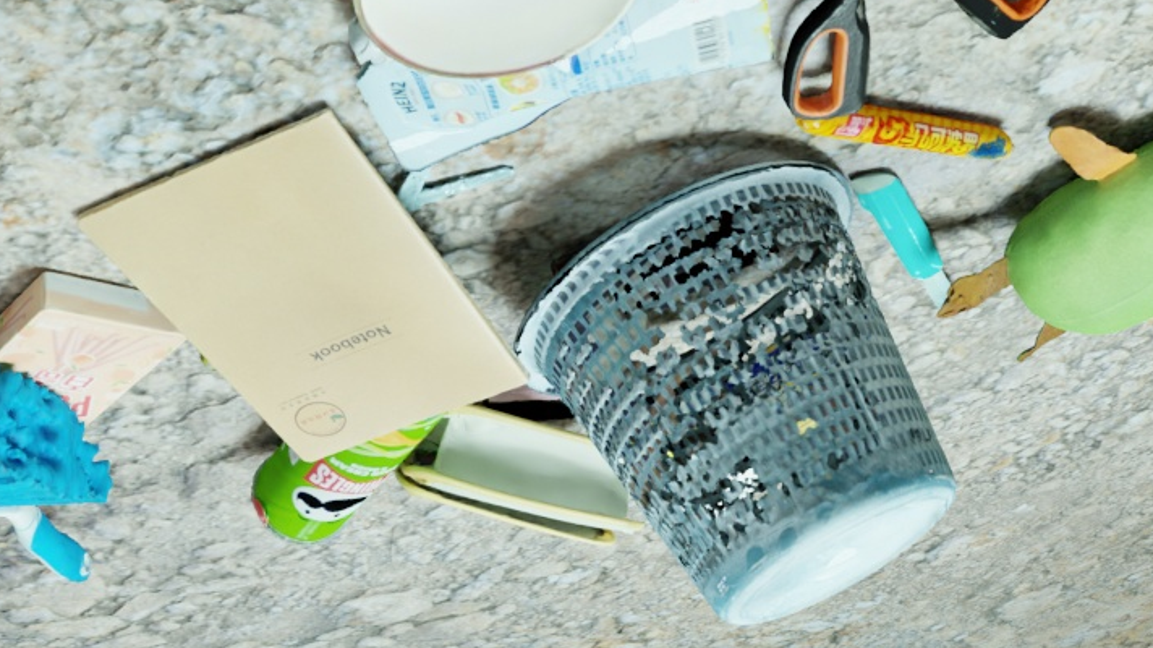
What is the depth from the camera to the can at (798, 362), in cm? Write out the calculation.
Opposite edges: (712, 367), (883, 367)
True size parallel to the image plane ≈ 12.4 cm
Apparent size = 883 - 712 = 171 px
Focal length ≈ 1490 px
Distance = focal length * true size / apparent size = 1490 * 12.4 / 171 = 108.0 cm
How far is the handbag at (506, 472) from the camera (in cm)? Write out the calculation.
Opposite edges: (407, 463), (644, 527)
True size parallel to the image plane ≈ 17.0 cm
Apparent size = sqrt((644 - 407)^2 + (527 - 463)^2) = 245 px
Distance = focal length * true size / apparent size = 1490 * 17.0 / 245 = 103.4 cm
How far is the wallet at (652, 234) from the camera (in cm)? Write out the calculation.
Opposite edges: (532, 312), (764, 188)
True size parallel to the image plane ≈ 15.9 cm
Apparent size = sqrt((764 - 532)^2 + (312 - 188)^2) = 263 px
Distance = focal length * true size / apparent size = 1490 * 15.9 / 263 = 90.1 cm
